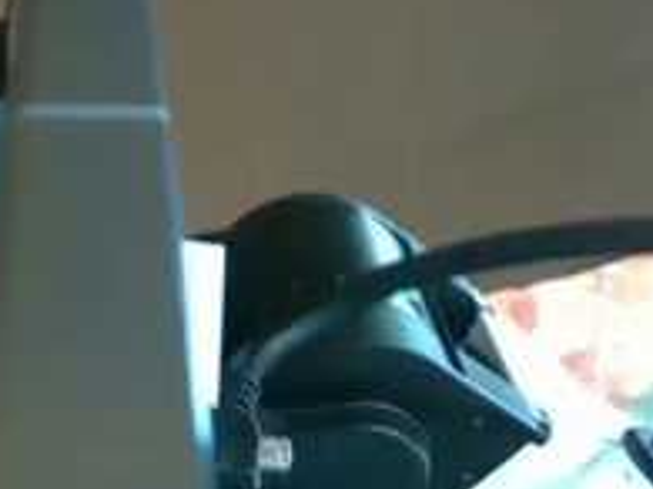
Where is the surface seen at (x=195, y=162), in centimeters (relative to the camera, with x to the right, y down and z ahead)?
(-10.8, -6.7, 88.6)

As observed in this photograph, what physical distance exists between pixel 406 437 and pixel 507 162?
0.684 meters

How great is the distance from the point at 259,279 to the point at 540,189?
0.681 meters

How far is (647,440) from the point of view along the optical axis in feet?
1.056

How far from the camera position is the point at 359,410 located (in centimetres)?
25.4

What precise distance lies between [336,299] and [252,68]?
0.621 meters

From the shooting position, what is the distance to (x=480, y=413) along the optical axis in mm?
270

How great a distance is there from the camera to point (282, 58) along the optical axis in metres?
0.860

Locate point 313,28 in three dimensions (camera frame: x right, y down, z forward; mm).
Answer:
(-12, -168, 854)

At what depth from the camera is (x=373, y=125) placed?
2.920ft

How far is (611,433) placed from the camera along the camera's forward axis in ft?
1.031

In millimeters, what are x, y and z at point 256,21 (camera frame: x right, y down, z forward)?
(-56, -173, 846)

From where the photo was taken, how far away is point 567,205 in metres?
0.942

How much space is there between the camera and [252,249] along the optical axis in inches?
11.43

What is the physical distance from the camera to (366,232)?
0.296 meters

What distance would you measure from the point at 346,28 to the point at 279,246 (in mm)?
595
